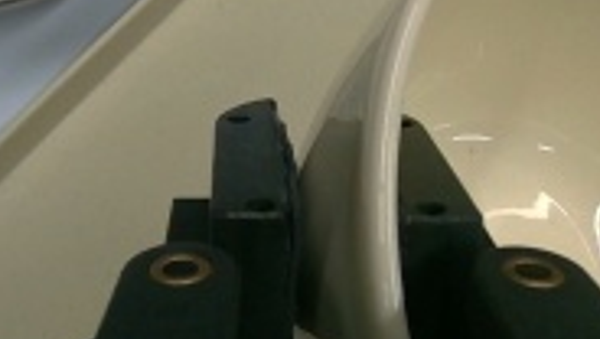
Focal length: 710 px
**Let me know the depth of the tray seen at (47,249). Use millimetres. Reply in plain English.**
Seen from the camera, the tray seen at (47,249) lies at a depth of 226 mm.

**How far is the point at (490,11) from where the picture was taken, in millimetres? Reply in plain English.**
Looking through the camera, the point at (490,11) is about 140 mm away.

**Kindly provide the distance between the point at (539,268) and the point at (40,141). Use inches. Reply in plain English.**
The Euclidean distance from the point at (539,268) to the point at (40,141) measures 8 in.

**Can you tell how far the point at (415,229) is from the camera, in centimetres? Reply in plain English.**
Looking through the camera, the point at (415,229) is about 8 cm away.

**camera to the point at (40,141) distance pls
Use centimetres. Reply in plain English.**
The estimated depth of the point at (40,141) from the camera is 24 cm.

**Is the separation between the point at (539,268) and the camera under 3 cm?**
no

